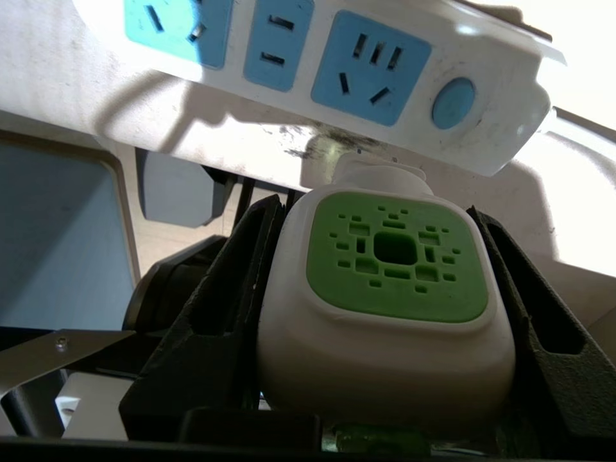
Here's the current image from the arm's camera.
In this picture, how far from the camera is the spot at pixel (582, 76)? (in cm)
16.9 cm

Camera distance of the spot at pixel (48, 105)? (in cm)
20.8 cm

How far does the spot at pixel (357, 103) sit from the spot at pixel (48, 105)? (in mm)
150 mm

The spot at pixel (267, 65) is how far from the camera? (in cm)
15.4 cm

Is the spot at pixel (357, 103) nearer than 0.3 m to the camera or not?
yes

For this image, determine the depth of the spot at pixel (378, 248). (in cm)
9.1 cm

